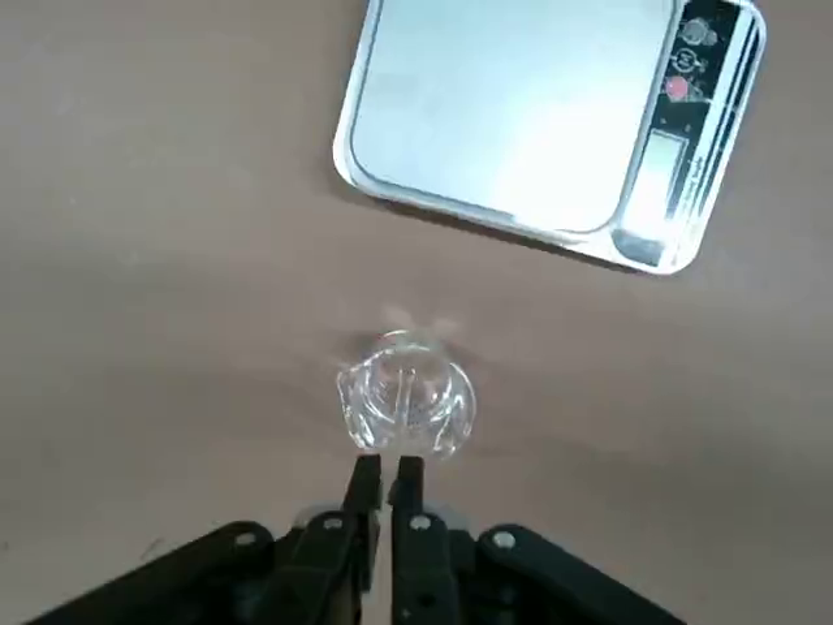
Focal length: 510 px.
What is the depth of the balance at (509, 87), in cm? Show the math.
Real size ≈ 20.0 cm
Opposite edges: (358, 48), (731, 145)
Size in pixels = √((731 − 358)² + (145 − 48)²) = 385 px
Distance = focal length × real size ÷ size in pixels = 510 × 20.0 ÷ 385 = 26.5 cm
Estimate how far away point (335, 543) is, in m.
0.102
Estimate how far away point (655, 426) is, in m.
0.306
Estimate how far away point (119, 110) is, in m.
0.275
